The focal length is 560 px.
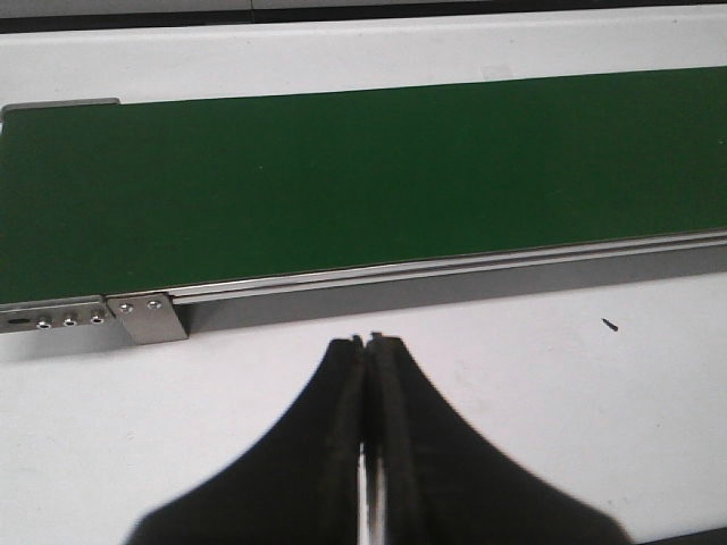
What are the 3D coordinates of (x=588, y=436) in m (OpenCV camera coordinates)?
(0.146, 0.123, 0.366)

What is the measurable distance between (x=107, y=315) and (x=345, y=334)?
6.03 inches

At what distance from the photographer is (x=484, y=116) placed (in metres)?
0.409

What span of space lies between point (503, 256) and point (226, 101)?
0.727ft

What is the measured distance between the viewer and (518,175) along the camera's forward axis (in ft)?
1.257

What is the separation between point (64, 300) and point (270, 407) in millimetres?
139

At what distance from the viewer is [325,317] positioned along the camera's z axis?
1.302ft

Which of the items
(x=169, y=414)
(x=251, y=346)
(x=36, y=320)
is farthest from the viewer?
(x=251, y=346)

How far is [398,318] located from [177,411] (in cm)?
15.9

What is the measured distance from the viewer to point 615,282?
427mm

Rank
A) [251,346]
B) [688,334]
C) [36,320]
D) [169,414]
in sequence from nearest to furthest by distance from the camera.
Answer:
1. [36,320]
2. [169,414]
3. [251,346]
4. [688,334]

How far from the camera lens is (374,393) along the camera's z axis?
10.4 centimetres

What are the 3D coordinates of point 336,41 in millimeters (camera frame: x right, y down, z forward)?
(-27, -198, 539)

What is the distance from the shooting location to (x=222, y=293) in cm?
33.6

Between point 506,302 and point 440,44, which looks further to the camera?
point 440,44

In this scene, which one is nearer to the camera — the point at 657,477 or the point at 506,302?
the point at 657,477

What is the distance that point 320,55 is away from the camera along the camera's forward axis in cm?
52.8

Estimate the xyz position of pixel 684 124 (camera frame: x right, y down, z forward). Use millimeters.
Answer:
(237, -91, 415)

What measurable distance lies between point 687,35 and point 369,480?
2.087 ft

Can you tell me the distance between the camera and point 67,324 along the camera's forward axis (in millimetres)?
323

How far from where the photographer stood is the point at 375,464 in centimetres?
9.8

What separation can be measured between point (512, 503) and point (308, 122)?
1.174ft

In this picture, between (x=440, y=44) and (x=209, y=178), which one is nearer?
(x=209, y=178)
